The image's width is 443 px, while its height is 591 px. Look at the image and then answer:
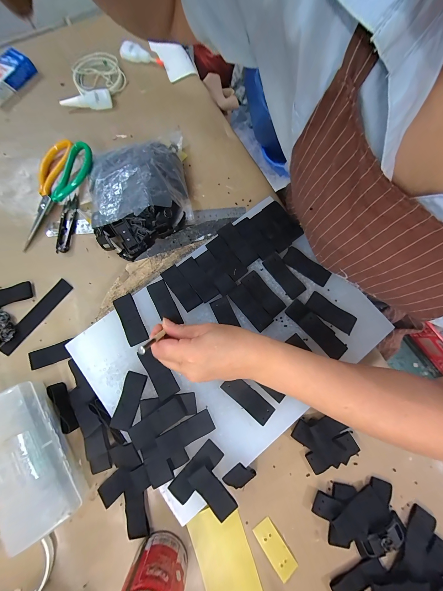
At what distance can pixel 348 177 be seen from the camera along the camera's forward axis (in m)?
0.20

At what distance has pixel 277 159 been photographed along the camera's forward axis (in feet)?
3.48

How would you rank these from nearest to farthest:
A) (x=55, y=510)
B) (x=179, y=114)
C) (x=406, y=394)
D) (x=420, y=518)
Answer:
(x=406, y=394), (x=55, y=510), (x=420, y=518), (x=179, y=114)

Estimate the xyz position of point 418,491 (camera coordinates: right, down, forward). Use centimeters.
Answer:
(25.8, 25.7, 28.7)

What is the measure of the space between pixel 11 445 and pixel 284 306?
0.37 metres

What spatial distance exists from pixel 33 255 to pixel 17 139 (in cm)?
25.9

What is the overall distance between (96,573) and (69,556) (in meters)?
0.04

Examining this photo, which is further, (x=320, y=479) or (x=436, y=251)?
(x=320, y=479)

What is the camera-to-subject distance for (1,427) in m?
0.26

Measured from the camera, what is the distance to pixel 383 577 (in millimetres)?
262

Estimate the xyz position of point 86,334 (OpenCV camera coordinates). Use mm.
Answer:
(-179, 52, 291)

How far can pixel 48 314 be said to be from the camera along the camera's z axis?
33.6 centimetres

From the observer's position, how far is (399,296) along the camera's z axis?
0.23 m

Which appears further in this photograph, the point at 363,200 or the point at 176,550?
the point at 176,550

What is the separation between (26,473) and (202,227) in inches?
14.84

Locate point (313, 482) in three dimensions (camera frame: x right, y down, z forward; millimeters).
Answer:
(121, 245, 288)

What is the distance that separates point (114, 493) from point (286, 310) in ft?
1.06

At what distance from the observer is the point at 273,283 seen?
306mm

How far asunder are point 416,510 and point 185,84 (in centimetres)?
82.4

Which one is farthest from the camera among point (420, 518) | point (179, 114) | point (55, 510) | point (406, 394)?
point (179, 114)

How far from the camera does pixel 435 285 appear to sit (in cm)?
19.6

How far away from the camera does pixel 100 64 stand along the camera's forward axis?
1.433 feet

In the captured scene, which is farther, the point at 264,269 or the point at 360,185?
the point at 264,269
